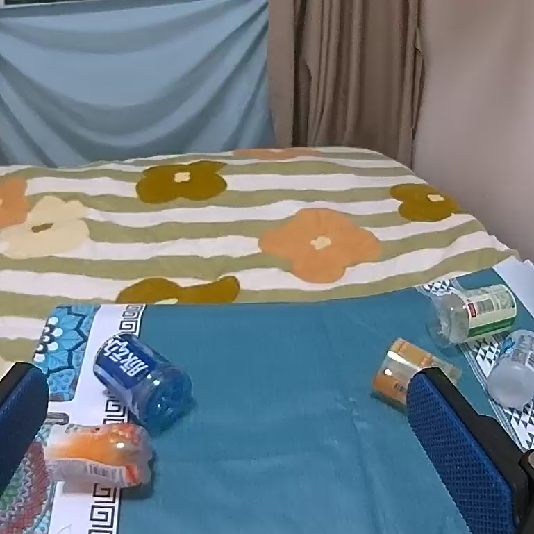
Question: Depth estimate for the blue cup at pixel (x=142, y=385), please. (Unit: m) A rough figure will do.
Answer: Looks like 0.36 m.

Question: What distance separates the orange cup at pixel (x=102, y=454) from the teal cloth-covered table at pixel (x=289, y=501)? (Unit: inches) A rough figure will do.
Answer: 6 in or so.

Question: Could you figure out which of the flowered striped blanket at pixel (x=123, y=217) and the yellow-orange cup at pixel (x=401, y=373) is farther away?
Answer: The flowered striped blanket lies farther out.

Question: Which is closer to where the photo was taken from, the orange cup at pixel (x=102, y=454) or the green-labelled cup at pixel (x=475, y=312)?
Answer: That's the orange cup.

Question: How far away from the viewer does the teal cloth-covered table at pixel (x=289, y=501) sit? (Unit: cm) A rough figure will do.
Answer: Maybe 32 cm.

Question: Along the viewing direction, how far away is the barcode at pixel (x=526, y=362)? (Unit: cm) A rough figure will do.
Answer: Looks like 35 cm.

